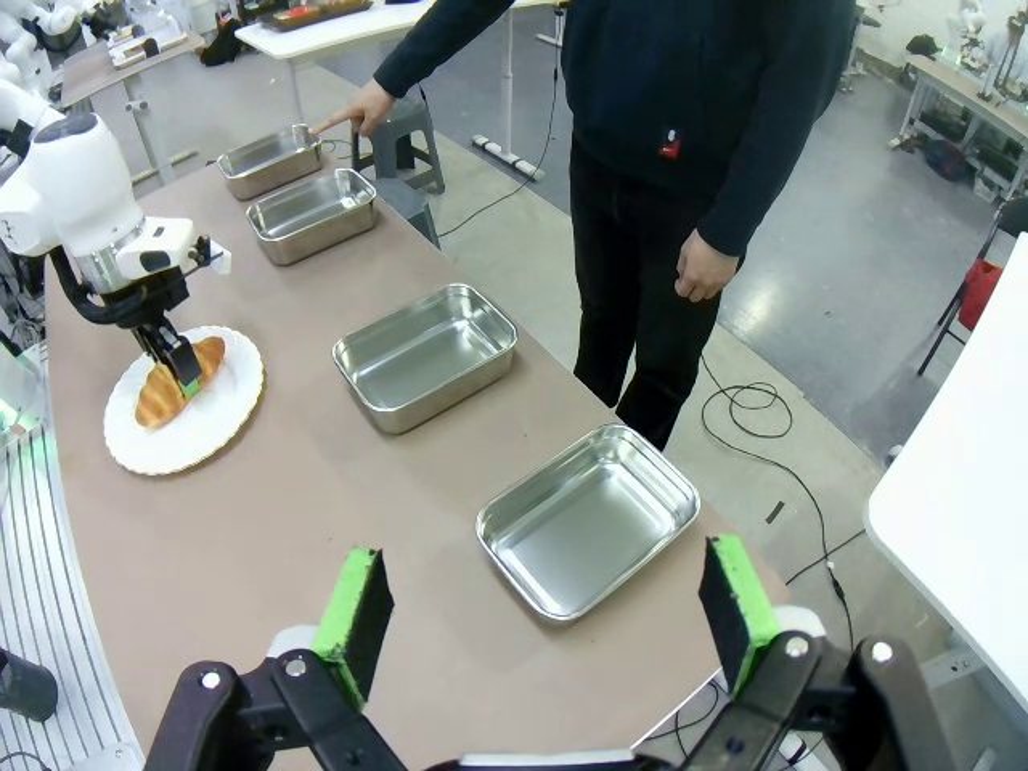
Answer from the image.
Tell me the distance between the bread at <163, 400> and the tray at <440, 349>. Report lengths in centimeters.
34.1 centimeters.
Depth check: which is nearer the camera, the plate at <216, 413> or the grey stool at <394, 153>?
The plate.
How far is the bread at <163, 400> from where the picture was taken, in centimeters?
59.2 centimeters.
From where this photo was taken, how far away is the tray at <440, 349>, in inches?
26.9 inches.
